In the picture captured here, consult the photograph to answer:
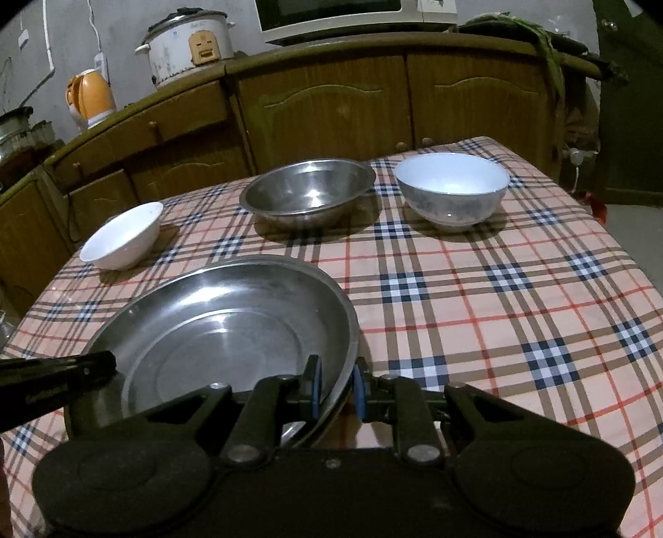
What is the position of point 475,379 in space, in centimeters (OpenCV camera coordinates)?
(9.3, 5.9, 18.2)

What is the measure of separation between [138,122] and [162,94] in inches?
3.82

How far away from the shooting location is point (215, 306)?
23.1 cm

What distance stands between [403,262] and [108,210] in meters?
0.92

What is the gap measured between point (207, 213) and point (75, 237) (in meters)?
0.83

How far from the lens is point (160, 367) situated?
191 millimetres

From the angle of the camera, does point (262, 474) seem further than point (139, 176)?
No

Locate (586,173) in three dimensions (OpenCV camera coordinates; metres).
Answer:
(0.825, -0.382, 0.700)

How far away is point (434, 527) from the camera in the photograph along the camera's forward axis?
0.04m

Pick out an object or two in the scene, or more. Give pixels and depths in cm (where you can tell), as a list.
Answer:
- orange kettle [89, 97]
- rice cooker [187, 46]: 57.2 cm

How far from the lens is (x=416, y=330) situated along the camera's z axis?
0.737ft

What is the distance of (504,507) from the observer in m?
0.04

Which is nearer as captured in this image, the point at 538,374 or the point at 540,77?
the point at 538,374

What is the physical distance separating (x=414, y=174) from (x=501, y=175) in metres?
0.10

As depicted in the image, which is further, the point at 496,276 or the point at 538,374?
the point at 496,276

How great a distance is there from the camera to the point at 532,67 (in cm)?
43.7

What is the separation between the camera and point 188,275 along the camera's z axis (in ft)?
0.76

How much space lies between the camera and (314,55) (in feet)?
1.64
